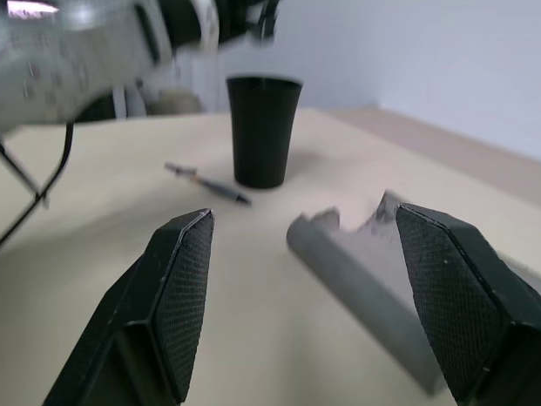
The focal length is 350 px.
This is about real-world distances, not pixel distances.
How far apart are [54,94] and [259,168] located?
8.28 inches

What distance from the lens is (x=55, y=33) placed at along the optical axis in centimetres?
18.3

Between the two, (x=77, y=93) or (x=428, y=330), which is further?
(x=77, y=93)

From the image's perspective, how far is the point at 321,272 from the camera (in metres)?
0.260

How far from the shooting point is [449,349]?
7.2cm

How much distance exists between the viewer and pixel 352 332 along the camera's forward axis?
0.217 metres

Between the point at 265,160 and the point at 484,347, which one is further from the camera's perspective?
the point at 265,160

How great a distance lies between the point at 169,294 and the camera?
0.211 ft

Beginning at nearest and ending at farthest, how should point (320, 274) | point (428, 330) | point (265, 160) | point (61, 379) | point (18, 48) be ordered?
point (61, 379)
point (428, 330)
point (18, 48)
point (320, 274)
point (265, 160)

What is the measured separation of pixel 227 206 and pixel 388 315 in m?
0.190

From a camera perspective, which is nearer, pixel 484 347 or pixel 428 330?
pixel 484 347

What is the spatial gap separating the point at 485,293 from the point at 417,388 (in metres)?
0.156

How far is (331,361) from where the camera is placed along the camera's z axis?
0.197 meters

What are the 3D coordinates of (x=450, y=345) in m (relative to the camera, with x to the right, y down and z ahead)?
(0.038, 0.030, 0.071)

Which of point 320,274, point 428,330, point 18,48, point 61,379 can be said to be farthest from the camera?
point 320,274

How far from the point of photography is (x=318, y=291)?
0.250m

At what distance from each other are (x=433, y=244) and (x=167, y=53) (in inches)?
8.68

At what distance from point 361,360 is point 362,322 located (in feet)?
0.094

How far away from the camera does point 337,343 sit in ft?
0.685

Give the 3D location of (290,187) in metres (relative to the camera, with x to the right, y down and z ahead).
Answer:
(0.023, -0.018, 0.396)

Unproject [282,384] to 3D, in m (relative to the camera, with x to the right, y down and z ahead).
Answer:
(0.006, 0.096, 0.180)

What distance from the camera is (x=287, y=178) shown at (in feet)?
1.370
